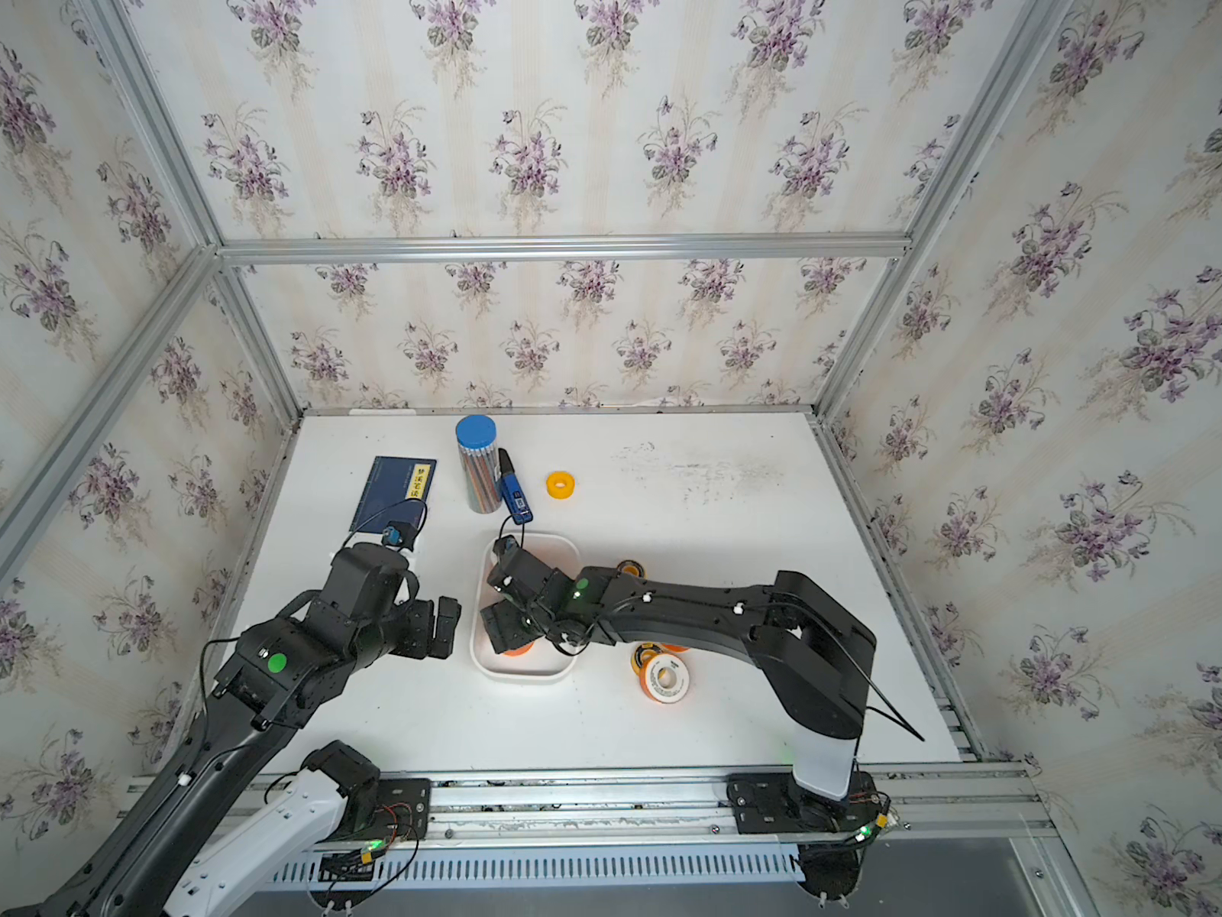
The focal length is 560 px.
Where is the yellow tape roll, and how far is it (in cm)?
(560, 485), 109.8 cm
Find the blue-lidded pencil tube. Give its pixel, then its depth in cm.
(477, 435), 93.5 cm
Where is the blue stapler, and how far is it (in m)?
(519, 510), 1.028 m
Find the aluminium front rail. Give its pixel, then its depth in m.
(622, 811), 0.762 m
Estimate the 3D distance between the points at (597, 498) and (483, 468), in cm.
24.6
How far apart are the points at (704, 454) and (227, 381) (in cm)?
94.4
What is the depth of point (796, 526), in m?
1.059
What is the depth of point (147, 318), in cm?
80.3
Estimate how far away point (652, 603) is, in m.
0.569
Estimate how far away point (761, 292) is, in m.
1.076
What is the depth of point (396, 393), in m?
1.243
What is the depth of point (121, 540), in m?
0.774
